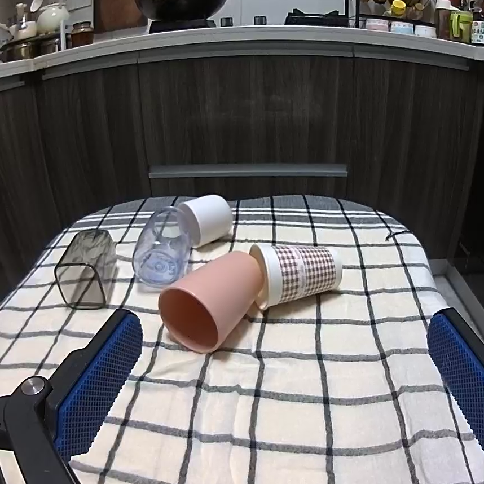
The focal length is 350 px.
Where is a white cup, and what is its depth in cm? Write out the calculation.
Location: (205, 218)
Edges: (199, 197), (214, 240)
Apparent span = √((214 − 199)² + (240 − 197)²) = 46 px
True span ≈ 6.5 cm
Distance = focal length × true span / apparent span = 350 × 6.5 / 46 = 49.5 cm
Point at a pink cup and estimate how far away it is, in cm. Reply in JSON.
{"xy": [205, 304], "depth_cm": 29.0}
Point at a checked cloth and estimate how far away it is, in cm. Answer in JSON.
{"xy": [321, 435], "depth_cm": 23.7}
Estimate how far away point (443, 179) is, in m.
1.010
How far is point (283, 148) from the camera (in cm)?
97.2
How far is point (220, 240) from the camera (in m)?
0.518
